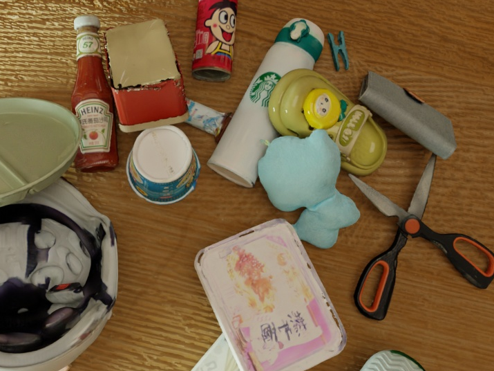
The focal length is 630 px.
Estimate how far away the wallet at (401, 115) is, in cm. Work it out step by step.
Opposite edges: (362, 82), (456, 147)
Actual span across the line of sight ≈ 14.5 cm
Apparent span = √((456 − 362)² + (147 − 82)²) = 114 px
Depth = focal length × actual span / apparent span = 630 × 14.5 / 114 = 80.1 cm
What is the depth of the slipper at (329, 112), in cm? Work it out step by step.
Opposite edges: (271, 91), (385, 155)
Actual span across the line of sight ≈ 16.1 cm
Apparent span = √((385 − 271)² + (155 − 91)²) = 131 px
Depth = focal length × actual span / apparent span = 630 × 16.1 / 131 = 77.4 cm
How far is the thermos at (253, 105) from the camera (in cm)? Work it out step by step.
Opposite edges: (311, 22), (227, 179)
Actual span across the line of sight ≈ 23.0 cm
Apparent span = √((311 − 227)² + (179 − 22)²) = 178 px
Depth = focal length × actual span / apparent span = 630 × 23.0 / 178 = 81.4 cm
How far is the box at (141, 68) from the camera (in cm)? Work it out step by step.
Opposite edges: (133, 23), (154, 127)
Actual span across the line of sight ≈ 13.0 cm
Apparent span = √((154 − 133)² + (127 − 23)²) = 106 px
Depth = focal length × actual span / apparent span = 630 × 13.0 / 106 = 77.3 cm
